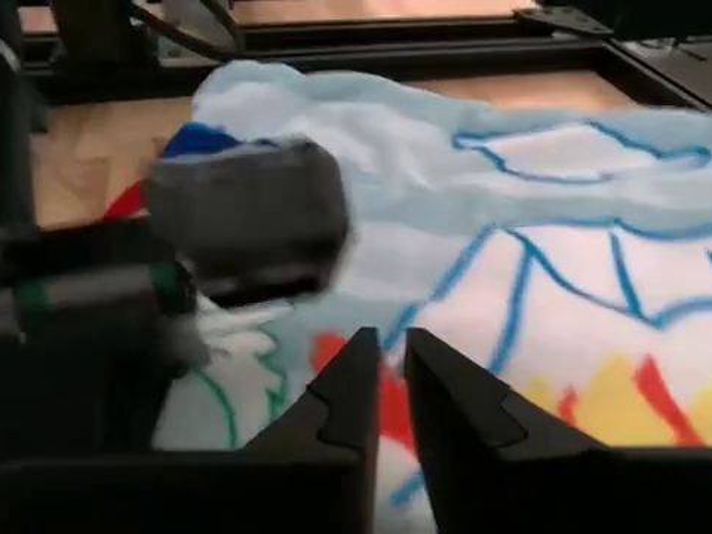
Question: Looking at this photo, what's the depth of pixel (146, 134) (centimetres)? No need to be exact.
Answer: 28 centimetres

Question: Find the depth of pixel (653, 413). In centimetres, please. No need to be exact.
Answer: 16 centimetres

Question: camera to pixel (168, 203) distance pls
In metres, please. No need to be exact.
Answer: 0.10 metres

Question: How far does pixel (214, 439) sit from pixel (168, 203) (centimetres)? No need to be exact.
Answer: 8 centimetres

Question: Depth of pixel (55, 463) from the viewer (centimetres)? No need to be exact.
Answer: 3 centimetres

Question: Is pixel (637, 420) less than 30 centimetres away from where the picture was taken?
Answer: yes

